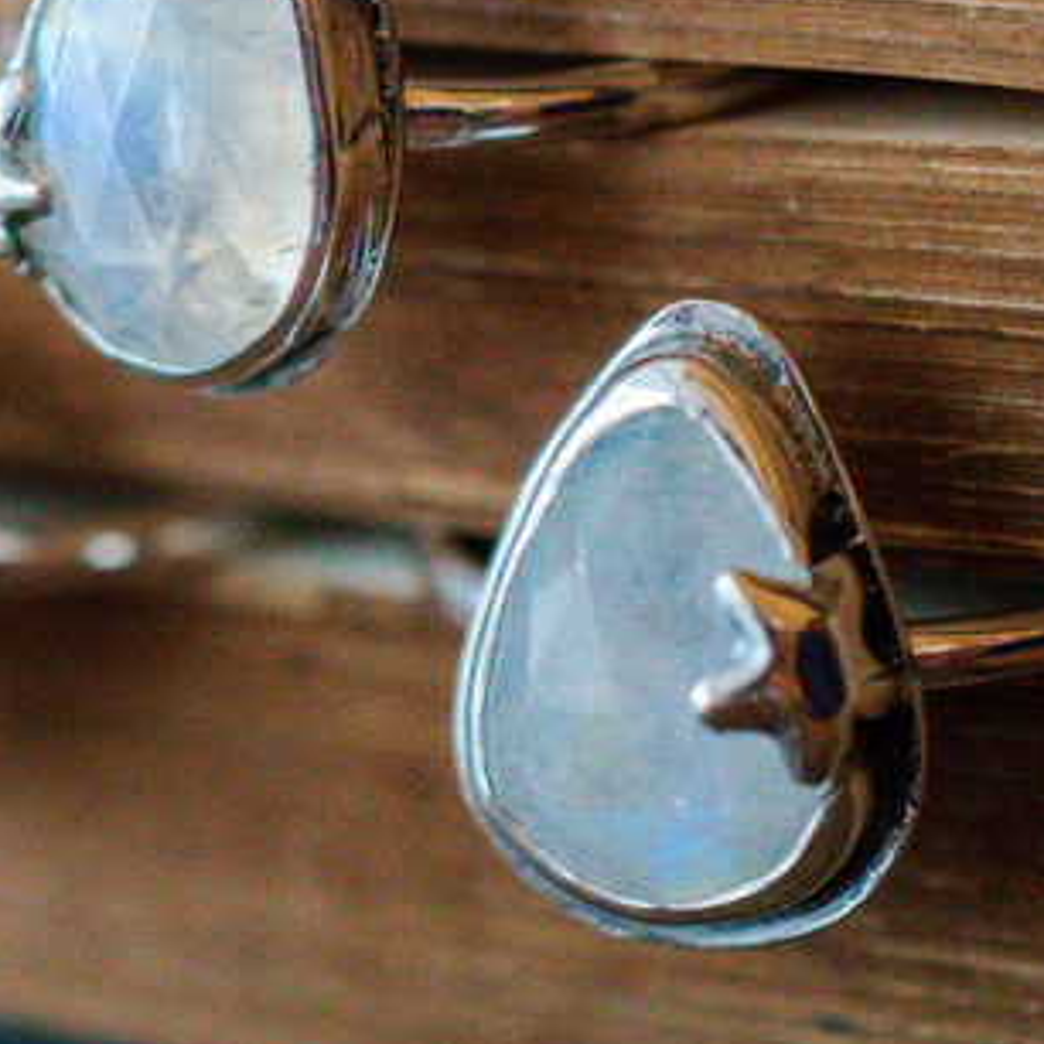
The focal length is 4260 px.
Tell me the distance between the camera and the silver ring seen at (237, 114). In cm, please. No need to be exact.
11cm
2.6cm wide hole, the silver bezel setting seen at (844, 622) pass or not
yep
